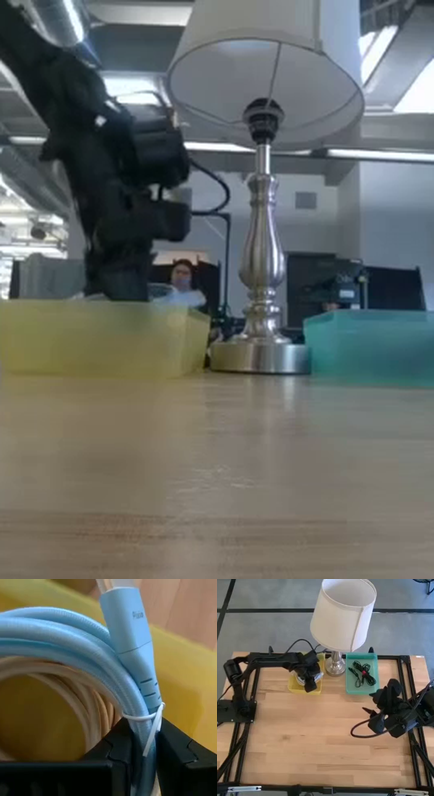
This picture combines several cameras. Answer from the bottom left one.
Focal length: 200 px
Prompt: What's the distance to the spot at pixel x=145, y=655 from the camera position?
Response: approx. 7.5cm

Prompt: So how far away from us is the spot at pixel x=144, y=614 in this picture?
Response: approx. 7.7cm

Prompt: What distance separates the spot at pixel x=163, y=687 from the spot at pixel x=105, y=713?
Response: approx. 5.9cm

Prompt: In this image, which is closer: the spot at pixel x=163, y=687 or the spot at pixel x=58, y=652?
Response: the spot at pixel x=58, y=652

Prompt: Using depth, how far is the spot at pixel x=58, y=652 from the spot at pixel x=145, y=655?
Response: approx. 3.4cm

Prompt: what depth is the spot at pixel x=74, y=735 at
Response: approx. 16.4cm

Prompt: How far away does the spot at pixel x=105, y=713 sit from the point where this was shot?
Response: approx. 14.7cm

